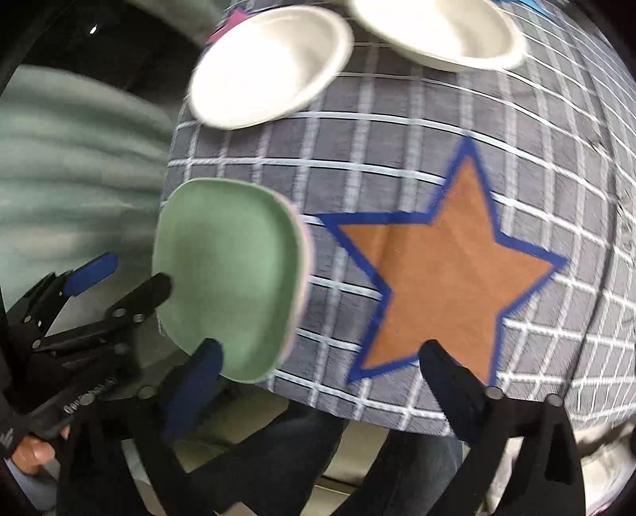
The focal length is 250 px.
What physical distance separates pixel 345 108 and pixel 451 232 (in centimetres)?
14.3

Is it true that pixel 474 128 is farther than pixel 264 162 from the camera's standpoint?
No

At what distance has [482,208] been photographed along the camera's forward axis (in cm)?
16.1

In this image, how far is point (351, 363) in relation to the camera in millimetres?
217

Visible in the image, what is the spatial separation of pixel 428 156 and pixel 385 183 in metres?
0.044

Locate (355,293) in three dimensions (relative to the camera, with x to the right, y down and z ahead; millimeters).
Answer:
(30, 23, 208)

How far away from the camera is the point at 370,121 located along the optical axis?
183 millimetres

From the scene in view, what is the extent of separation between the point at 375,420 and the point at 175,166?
1.263 feet

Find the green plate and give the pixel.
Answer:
(226, 293)

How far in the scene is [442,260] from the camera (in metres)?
0.178

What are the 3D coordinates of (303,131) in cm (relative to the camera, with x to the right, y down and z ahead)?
(-1.6, -12.6, 20.5)

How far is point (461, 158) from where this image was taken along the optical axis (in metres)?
0.161

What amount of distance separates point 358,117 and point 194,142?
7.90 inches

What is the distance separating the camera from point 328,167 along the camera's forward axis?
0.203 m

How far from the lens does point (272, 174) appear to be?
8.70 inches

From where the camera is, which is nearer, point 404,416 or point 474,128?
point 474,128

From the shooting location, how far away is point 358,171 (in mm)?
194
